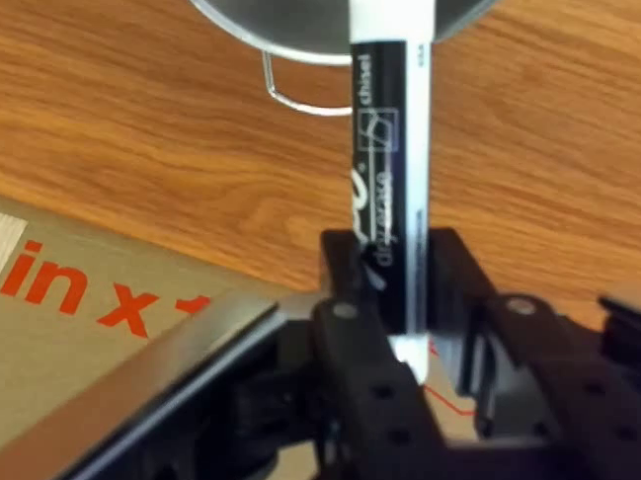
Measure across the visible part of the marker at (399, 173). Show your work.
Real size ≈ 1.7 cm
Edges: (352, 173), (428, 173)
Apparent size = 428 - 352 = 76 px
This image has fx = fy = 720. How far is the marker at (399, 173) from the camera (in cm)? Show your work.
Depth = focal length × real size / apparent size = 720 × 1.7 / 76 = 16.1 cm
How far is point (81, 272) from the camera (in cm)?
32.2
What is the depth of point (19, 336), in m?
0.291
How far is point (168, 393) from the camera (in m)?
0.102
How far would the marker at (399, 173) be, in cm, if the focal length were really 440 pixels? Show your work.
Depth = focal length × real size / apparent size = 440 × 1.7 / 76 = 9.8 cm
